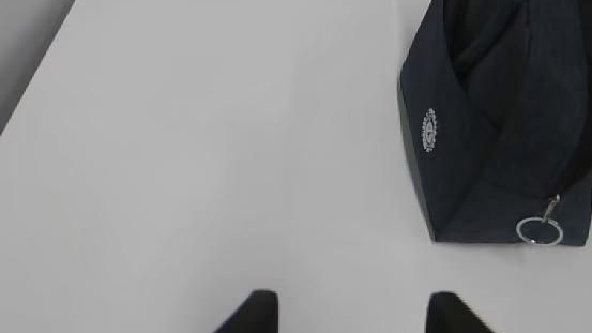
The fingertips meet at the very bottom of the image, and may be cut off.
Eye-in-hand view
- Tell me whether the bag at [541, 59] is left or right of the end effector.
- right
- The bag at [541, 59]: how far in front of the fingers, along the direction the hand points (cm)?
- 19.7 cm
